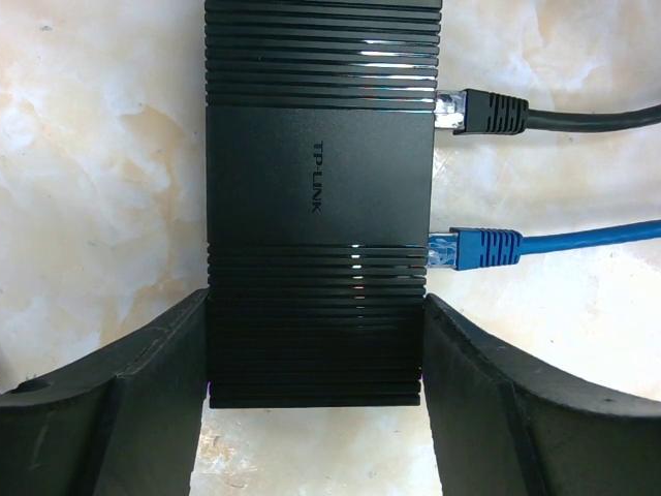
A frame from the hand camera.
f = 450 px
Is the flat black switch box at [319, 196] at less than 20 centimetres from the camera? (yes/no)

yes

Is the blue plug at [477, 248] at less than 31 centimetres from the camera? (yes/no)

yes

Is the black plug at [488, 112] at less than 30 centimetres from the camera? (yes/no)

yes

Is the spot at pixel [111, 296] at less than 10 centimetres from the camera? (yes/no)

no

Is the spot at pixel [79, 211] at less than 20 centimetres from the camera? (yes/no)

yes

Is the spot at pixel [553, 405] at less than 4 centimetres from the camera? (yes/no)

no

